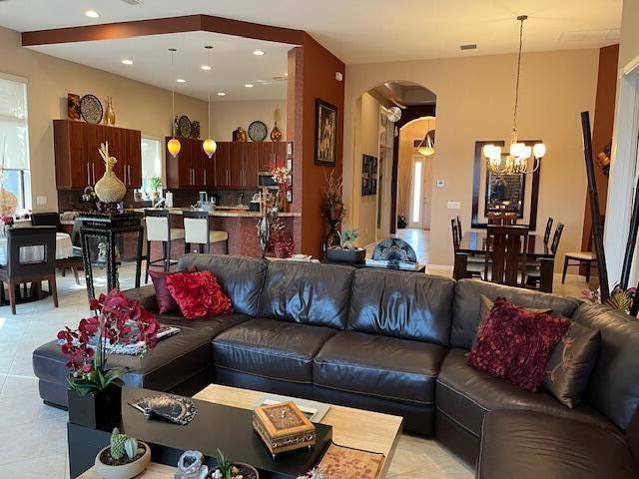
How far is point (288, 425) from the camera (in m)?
1.773
